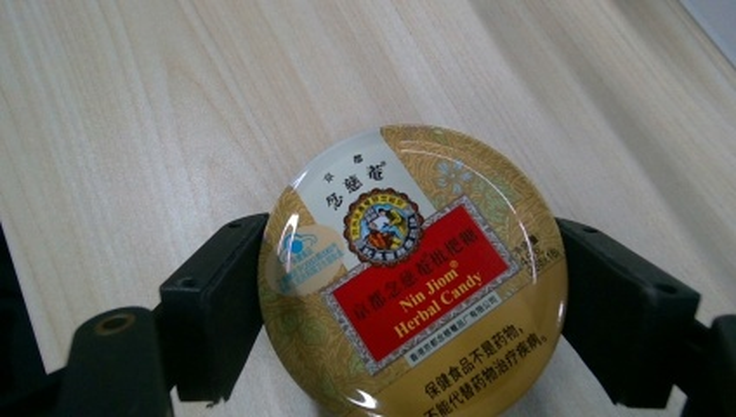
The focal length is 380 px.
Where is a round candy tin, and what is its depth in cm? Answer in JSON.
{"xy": [412, 271], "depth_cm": 7.0}
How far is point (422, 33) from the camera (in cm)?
12.4
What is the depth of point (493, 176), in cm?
7.4
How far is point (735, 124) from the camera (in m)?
0.115
